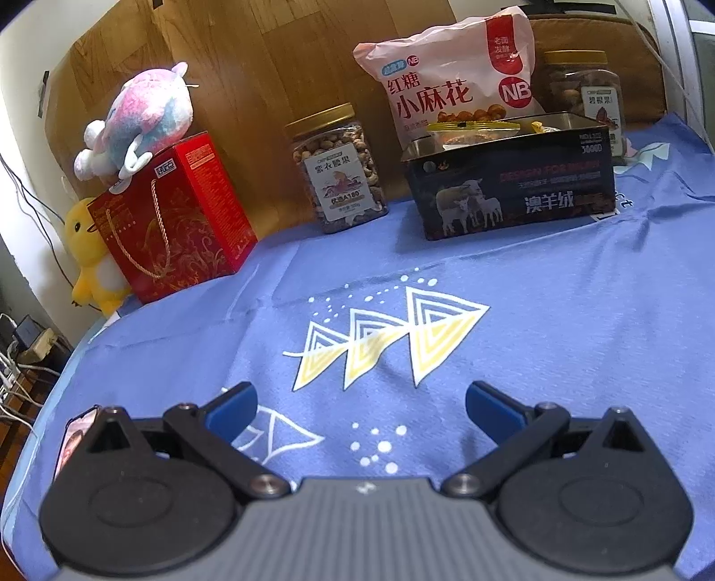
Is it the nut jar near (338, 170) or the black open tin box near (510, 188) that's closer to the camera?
The closer one is the black open tin box.

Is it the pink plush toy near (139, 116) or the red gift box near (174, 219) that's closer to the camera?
The closer one is the pink plush toy.

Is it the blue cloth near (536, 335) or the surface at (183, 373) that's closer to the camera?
The closer one is the blue cloth near (536, 335).

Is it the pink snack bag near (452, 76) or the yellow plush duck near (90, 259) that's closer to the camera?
The closer one is the pink snack bag.

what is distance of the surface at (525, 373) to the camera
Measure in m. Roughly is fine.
I'd say 0.16 meters.

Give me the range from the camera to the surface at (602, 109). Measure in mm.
Around 286 millimeters.

